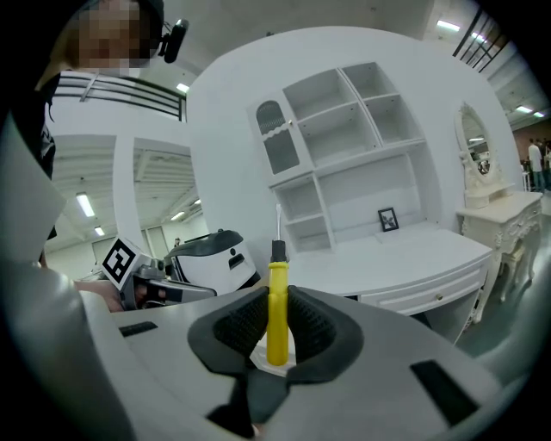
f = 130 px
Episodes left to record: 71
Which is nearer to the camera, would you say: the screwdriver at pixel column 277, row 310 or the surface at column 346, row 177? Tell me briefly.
Looks like the screwdriver at pixel column 277, row 310.
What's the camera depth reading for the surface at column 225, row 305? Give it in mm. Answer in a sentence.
I'd estimate 71 mm.
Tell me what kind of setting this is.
It is a large indoor space with white furniture and ceiling lights.
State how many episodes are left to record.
71 episodes
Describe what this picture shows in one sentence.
A black gripper holds a screwdriver with a yellow handle in front of a white desk with shelves, while a person stands at the left holding a device with a black-and-white marker.
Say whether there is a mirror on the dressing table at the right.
Yes, there is.
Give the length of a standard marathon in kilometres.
About 42.2 kilometres
